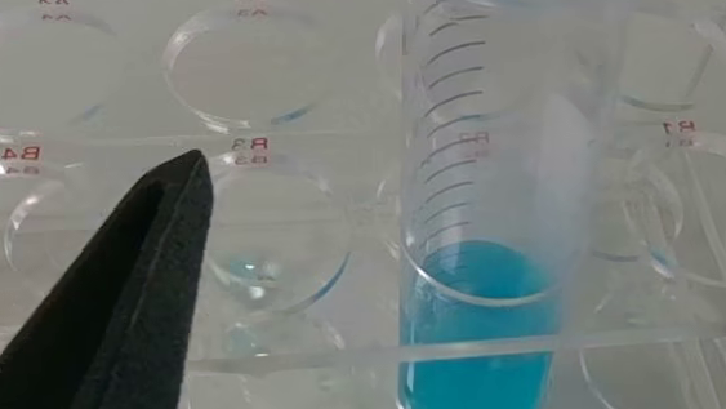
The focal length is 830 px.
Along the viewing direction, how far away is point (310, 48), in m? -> ~0.258 metres
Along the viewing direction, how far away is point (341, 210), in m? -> ~0.221 metres
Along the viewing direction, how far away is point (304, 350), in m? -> ~0.197 metres
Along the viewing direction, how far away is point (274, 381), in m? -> ~0.192 metres
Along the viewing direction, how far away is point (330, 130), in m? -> ~0.238 metres
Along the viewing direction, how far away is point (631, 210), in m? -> ~0.223 metres
